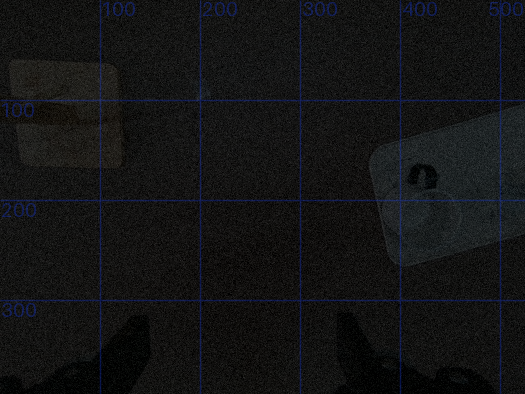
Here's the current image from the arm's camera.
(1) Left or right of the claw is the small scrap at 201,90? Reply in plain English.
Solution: Pretty sure it's left.
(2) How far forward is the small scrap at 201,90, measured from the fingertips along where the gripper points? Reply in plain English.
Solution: 348 mm.
